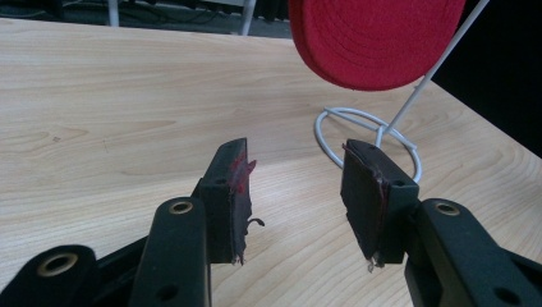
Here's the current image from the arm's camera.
Operator: The spot at pixel (520,28) to the spot at pixel (77,172), how far?
(A) 456.7 cm
(B) 168.0 cm
(C) 101.9 cm
(D) 277.0 cm
Robot: C
Operator: Given the spot at pixel (520,28) and the spot at pixel (77,172), return the one closer to the camera.
(A) the spot at pixel (77,172)
(B) the spot at pixel (520,28)
Robot: A
Operator: Is the spot at pixel (513,201) nearer the camera than the spot at pixel (125,287), or is it the reverse?
(A) the spot at pixel (513,201)
(B) the spot at pixel (125,287)
Robot: B
Operator: From the spot at pixel (125,287), how far is the spot at pixel (249,267)?
(A) 13.3 cm
(B) 25.4 cm
Robot: A
Operator: Report the depth value at the spot at pixel (454,156).
(A) 21.3 cm
(B) 38.6 cm
(C) 11.7 cm
(D) 70.1 cm
Robot: B
